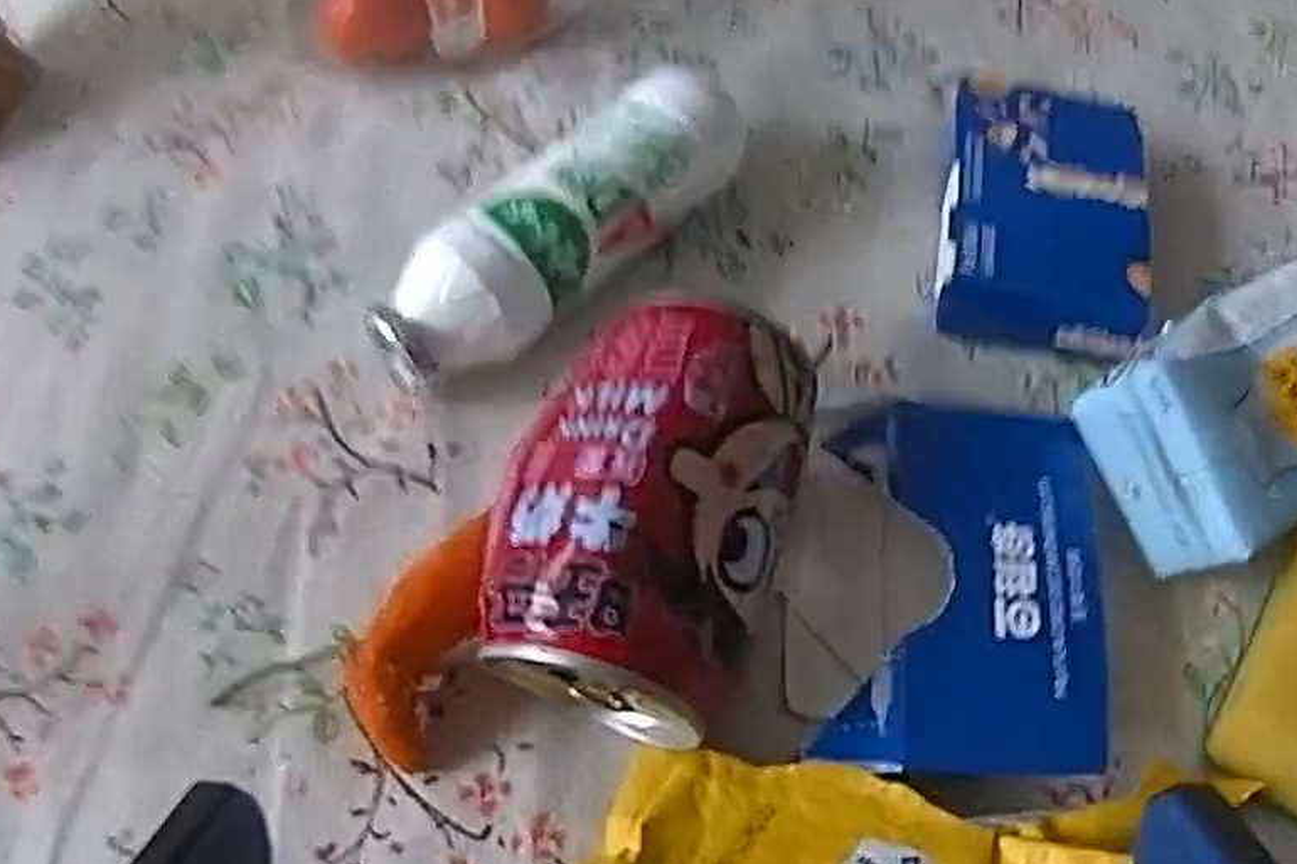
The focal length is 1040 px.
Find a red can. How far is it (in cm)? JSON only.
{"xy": [647, 497], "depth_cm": 19.5}
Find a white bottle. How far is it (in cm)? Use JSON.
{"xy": [563, 223], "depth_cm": 24.9}
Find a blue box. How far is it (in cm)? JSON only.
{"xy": [1050, 177], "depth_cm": 27.6}
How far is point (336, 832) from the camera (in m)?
0.210
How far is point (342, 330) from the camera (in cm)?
27.3
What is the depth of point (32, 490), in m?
0.250
